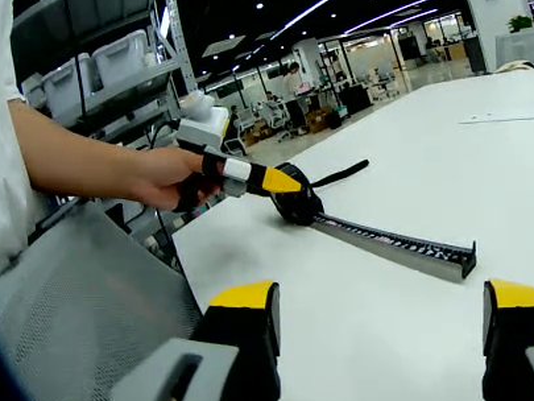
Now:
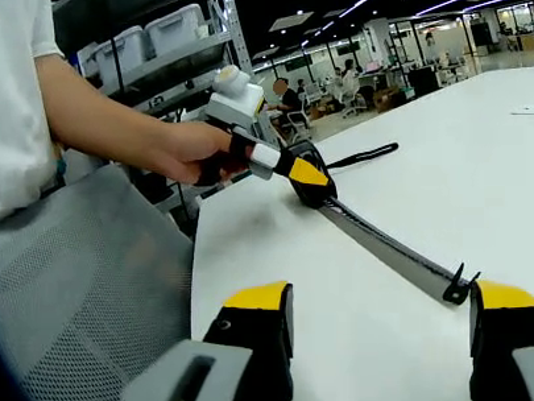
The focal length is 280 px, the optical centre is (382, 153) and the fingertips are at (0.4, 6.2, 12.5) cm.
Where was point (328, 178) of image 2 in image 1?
[306, 189]
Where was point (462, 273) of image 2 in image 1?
[475, 250]
